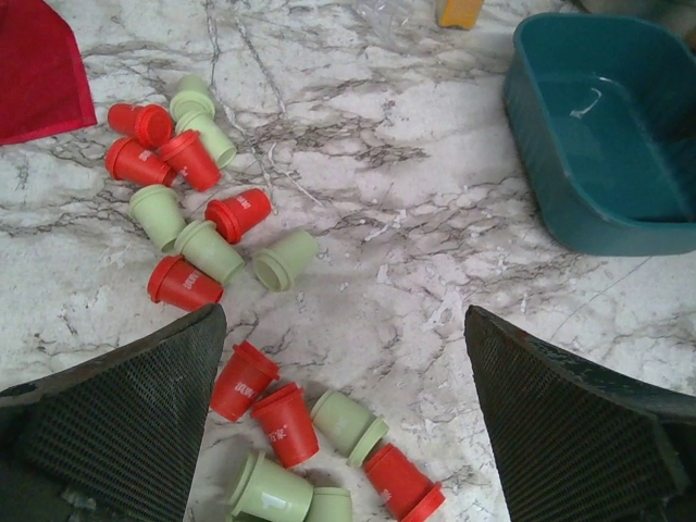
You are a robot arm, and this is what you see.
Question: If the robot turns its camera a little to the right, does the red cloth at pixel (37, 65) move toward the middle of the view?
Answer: No

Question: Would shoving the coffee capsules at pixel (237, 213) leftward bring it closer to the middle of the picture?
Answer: No

